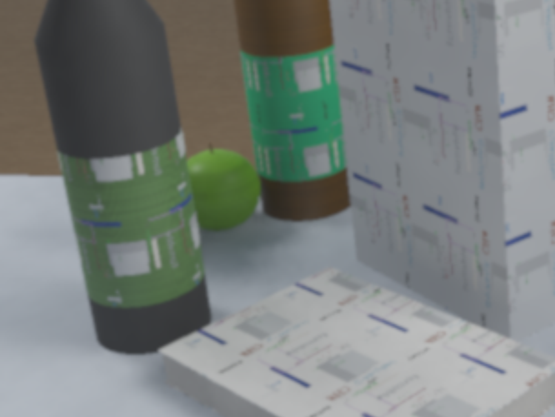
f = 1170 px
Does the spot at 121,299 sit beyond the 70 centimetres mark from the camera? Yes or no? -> Yes.
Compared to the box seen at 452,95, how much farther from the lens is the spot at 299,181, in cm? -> 26.0
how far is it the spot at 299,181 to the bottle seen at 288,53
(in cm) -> 11.8
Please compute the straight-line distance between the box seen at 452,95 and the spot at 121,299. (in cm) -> 28.1
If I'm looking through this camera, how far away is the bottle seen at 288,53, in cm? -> 101.2
